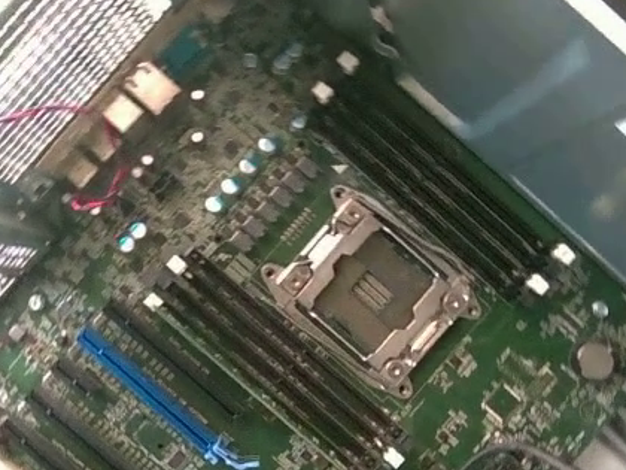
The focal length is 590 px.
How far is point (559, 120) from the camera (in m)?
0.237
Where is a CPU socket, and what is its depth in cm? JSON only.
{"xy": [371, 293], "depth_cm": 31.3}
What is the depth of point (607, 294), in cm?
31.7
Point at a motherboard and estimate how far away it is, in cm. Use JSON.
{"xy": [307, 296], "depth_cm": 30.5}
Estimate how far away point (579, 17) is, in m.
0.168
